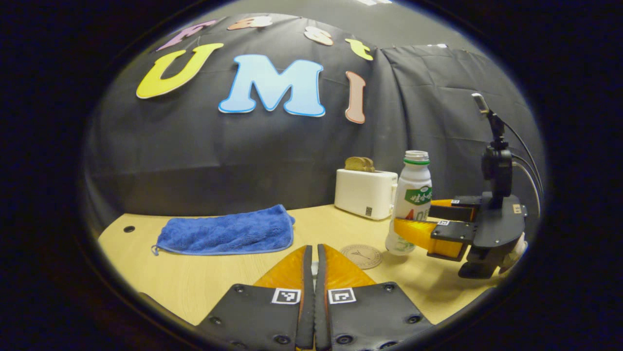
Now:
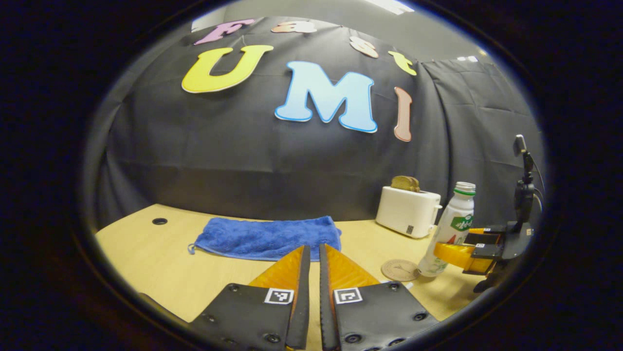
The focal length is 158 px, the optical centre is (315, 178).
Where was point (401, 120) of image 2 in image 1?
[353, 102]
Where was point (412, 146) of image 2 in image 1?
[367, 128]
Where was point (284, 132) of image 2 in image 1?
[229, 125]
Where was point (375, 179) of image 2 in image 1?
[328, 163]
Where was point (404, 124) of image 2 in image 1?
[357, 106]
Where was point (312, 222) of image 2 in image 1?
[265, 212]
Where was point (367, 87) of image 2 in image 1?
[315, 72]
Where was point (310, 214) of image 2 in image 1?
[264, 204]
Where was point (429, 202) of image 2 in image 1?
[385, 181]
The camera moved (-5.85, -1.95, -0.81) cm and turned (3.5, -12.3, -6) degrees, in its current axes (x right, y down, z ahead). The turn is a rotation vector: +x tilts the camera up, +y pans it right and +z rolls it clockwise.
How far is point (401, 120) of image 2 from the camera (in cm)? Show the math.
Same point in image 1: (353, 102)
Lens distortion: too large to triangulate
Estimated depth ≈ 59.6 cm
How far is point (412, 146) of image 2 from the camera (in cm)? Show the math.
Same point in image 1: (367, 128)
Lens distortion: too large to triangulate
Estimated depth ≈ 63.2 cm
